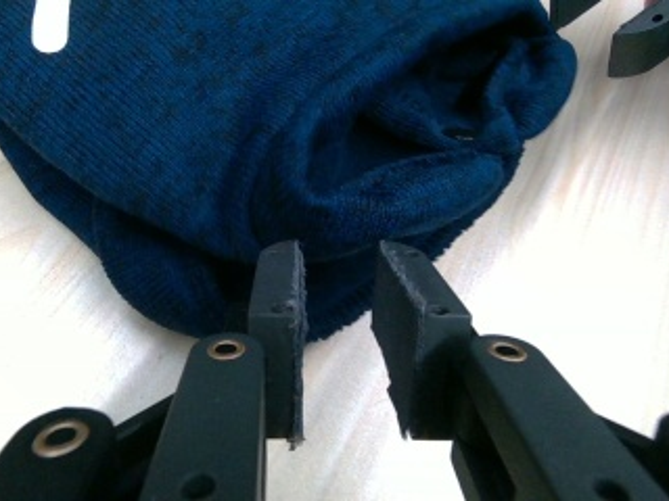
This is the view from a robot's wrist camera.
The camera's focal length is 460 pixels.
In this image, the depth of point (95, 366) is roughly 0.137m.
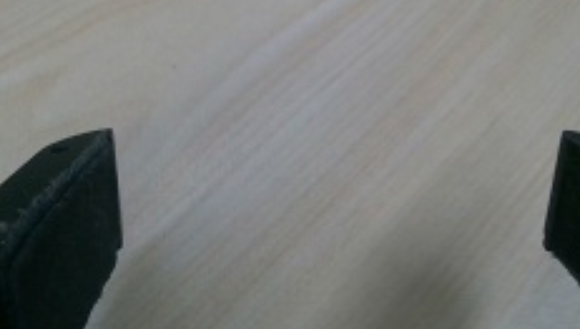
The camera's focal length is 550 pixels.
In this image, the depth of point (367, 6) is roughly 0.149m.
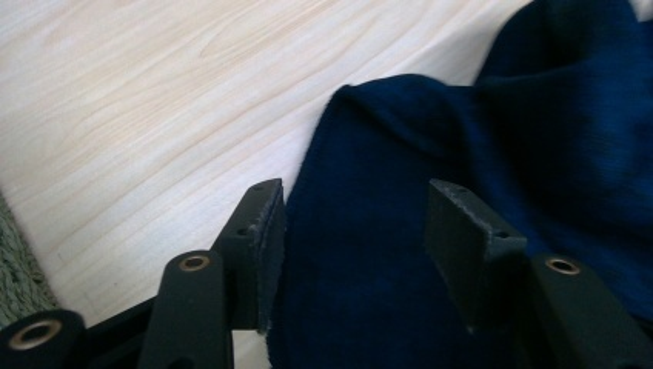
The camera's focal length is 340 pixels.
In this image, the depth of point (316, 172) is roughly 0.187m.
